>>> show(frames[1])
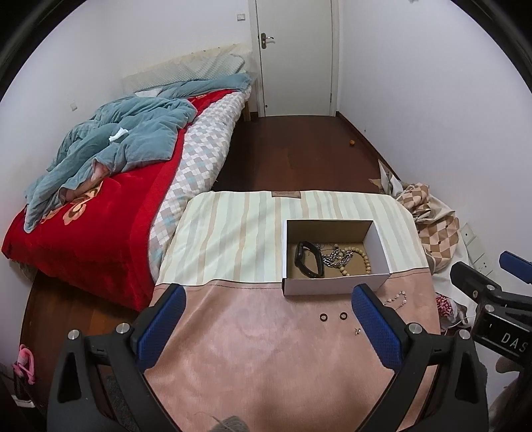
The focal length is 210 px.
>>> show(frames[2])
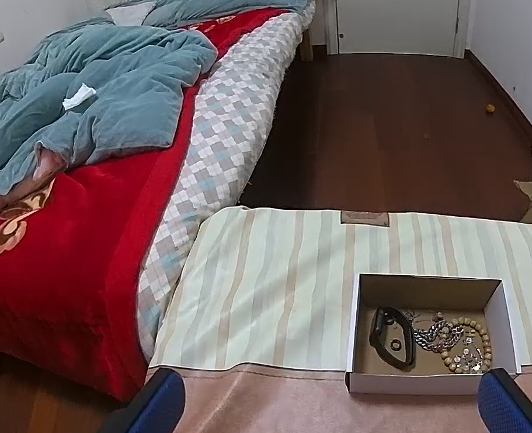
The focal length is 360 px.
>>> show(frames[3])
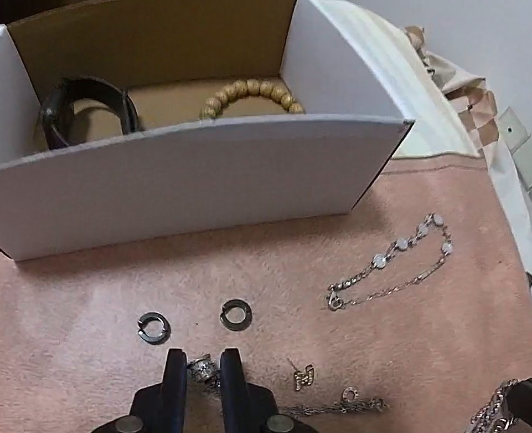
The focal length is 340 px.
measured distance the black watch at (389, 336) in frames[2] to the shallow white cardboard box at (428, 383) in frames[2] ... 9.5 centimeters.
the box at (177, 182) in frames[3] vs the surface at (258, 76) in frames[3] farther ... The surface at (258, 76) in frames[3].
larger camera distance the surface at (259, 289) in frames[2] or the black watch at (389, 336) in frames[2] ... The surface at (259, 289) in frames[2].
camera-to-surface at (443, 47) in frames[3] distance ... 76.1 centimeters.
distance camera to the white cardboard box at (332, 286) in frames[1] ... 31.3 centimeters.
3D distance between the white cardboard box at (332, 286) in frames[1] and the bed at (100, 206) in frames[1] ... 65.1 centimeters.
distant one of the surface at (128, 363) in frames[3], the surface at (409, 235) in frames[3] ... The surface at (409, 235) in frames[3].
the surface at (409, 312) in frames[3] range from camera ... 16.1 centimeters.
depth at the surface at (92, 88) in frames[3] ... 17.4 centimeters.
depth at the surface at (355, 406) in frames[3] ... 13.2 centimeters.
